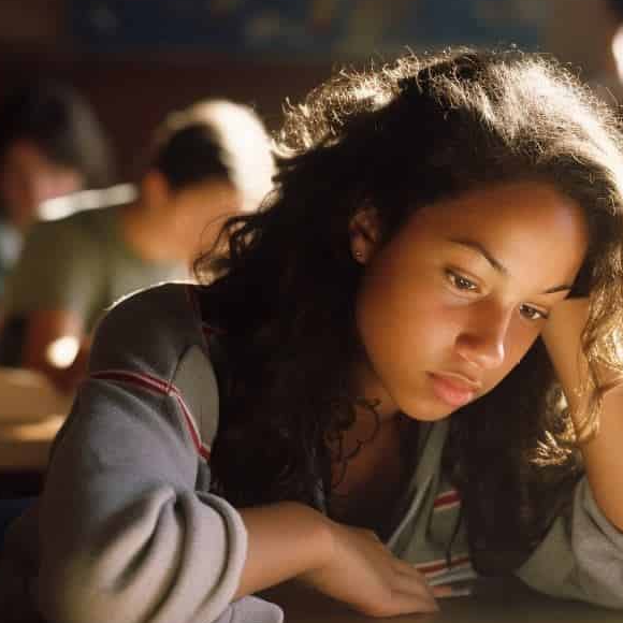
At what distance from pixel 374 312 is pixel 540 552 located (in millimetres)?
249

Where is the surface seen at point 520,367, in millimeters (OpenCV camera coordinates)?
(191, 51, 1413)

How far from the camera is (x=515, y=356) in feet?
4.10

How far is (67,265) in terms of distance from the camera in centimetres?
318

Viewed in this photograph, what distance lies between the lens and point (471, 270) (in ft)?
3.97

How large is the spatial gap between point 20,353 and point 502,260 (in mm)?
2134

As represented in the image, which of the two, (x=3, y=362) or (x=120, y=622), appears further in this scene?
(x=3, y=362)

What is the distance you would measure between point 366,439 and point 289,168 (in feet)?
0.83

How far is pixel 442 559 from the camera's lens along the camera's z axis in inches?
52.6

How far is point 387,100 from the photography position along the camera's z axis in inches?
53.3

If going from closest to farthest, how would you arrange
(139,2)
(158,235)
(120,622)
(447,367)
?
(120,622) < (447,367) < (158,235) < (139,2)

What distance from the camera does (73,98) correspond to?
434 centimetres

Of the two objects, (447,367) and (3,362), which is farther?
(3,362)

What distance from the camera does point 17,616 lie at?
1246 mm

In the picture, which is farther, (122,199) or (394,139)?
(122,199)

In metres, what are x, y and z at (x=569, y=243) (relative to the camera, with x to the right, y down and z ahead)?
(0.21, -0.05, 1.24)

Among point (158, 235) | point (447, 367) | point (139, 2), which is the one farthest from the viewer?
point (139, 2)

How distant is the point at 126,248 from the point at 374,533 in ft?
6.60

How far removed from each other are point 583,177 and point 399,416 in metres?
0.30

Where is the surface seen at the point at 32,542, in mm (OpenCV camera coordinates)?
(-228, 190, 1281)

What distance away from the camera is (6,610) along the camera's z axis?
126 cm

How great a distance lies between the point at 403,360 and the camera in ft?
4.07

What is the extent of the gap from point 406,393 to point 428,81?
28 cm
